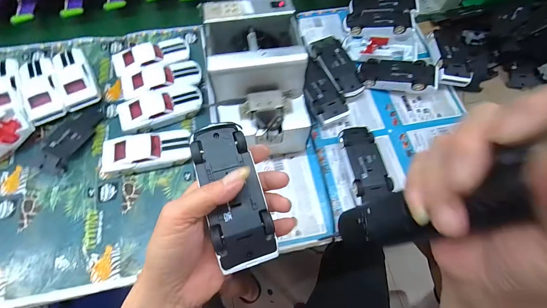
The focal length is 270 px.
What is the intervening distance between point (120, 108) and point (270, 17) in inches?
10.75

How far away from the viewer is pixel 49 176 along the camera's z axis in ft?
1.36

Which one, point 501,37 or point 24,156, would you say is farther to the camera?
point 501,37

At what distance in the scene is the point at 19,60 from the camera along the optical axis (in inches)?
18.89

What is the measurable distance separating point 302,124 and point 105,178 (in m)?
0.31

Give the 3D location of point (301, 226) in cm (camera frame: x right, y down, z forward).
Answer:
(4.0, 10.4, 39.0)

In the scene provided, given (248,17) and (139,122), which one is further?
(139,122)

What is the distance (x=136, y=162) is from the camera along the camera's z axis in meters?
0.39

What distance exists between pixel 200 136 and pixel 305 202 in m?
0.21

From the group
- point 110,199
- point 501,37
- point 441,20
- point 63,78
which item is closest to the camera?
point 110,199

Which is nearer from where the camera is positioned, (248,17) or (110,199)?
(248,17)

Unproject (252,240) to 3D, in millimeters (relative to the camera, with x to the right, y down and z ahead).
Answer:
(-17, 72, 228)

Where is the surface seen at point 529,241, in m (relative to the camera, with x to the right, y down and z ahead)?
(0.115, 0.039, 0.123)

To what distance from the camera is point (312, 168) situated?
425mm

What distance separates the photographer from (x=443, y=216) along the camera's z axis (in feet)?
0.46

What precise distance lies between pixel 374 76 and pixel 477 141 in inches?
14.97

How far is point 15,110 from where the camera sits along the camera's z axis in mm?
422

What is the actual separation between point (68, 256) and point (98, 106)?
23.8 cm

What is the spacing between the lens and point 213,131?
25.2 cm

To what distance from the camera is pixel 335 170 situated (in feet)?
1.39

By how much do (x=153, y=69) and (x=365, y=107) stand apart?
14.56 inches

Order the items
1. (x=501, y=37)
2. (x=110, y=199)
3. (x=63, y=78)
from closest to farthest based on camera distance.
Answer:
(x=110, y=199) → (x=63, y=78) → (x=501, y=37)

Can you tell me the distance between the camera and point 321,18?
562 millimetres
